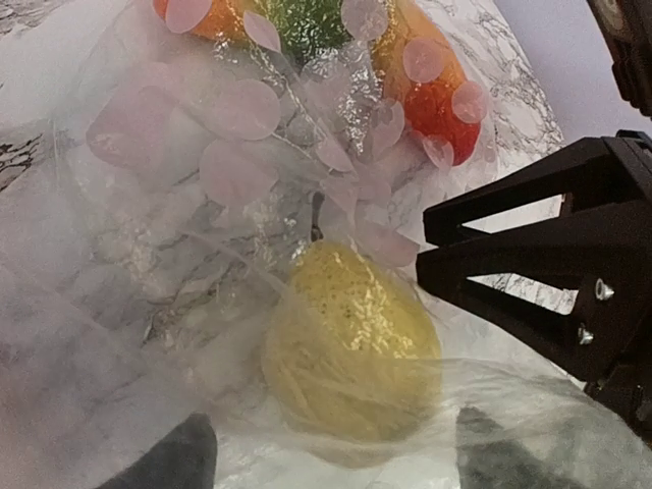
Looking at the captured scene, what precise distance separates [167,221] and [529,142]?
0.37m

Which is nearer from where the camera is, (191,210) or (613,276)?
(613,276)

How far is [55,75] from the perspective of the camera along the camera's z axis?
110 mm

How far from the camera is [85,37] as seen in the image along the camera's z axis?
0.388 feet

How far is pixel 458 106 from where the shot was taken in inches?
6.79

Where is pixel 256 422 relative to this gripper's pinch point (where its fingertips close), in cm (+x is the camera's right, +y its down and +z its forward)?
(-3.5, 2.3, 4.5)

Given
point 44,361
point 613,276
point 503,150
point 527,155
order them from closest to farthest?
1. point 613,276
2. point 44,361
3. point 503,150
4. point 527,155

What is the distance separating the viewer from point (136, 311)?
121 millimetres

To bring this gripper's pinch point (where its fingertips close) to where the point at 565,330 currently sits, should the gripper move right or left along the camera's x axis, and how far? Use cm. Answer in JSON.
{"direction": "right", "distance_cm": 7.7}

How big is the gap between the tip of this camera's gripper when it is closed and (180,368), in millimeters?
72

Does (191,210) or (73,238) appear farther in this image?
(191,210)

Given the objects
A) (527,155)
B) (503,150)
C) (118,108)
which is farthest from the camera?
(527,155)

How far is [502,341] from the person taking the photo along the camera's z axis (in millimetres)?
240

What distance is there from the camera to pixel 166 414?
0.12m

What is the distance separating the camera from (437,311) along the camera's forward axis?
0.20m

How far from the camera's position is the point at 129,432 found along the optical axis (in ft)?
0.36

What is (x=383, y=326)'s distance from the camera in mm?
120

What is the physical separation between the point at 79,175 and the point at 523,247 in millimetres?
164

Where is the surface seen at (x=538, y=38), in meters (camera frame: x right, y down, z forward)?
(0.321, -0.332, 0.398)

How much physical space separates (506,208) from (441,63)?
9.5 centimetres

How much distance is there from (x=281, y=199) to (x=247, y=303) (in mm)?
52

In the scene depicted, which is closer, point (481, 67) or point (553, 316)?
point (553, 316)

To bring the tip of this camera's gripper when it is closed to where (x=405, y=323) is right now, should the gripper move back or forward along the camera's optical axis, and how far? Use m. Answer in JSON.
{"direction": "forward", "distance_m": 0.030}

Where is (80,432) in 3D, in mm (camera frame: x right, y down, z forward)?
(-100, 72, 99)

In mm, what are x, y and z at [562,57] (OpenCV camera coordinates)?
(351, -296, 385)

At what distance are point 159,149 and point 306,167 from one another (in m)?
0.07

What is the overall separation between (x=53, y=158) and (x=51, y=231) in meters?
0.03
